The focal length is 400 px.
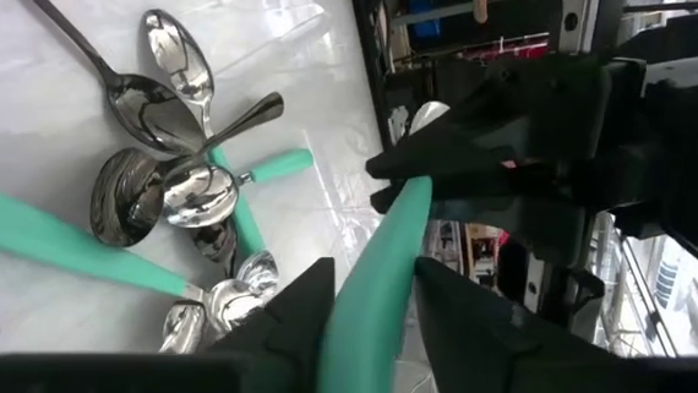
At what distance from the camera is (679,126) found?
0.145 metres

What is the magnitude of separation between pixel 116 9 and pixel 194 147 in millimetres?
81

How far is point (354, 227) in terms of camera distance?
1.720ft

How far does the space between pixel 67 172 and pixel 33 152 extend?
1.6 cm

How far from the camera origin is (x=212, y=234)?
0.809 feet

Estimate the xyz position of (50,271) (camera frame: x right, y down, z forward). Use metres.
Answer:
(-0.129, 0.032, 0.165)

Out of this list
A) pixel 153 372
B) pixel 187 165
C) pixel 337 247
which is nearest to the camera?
pixel 153 372

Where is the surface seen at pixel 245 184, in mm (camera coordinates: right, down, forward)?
(-80, -9, 304)

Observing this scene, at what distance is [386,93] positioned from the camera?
627 mm

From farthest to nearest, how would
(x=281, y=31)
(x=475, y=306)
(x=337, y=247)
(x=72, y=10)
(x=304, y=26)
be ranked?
(x=337, y=247) → (x=304, y=26) → (x=281, y=31) → (x=72, y=10) → (x=475, y=306)

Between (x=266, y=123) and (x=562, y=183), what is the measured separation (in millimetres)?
240

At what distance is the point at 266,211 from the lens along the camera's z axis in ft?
1.079

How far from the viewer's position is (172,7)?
241 mm

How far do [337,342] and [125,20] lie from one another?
0.708 ft

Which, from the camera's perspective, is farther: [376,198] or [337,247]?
[337,247]

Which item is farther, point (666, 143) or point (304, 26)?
point (304, 26)

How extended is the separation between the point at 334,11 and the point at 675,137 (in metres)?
0.427

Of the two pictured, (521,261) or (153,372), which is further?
(521,261)

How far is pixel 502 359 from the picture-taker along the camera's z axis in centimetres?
6.1

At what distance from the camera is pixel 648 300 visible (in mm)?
3957

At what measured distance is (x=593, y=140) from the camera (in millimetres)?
141

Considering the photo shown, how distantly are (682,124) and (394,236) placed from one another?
0.118m

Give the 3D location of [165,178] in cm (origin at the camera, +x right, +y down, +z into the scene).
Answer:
(-10.3, -1.0, 21.9)
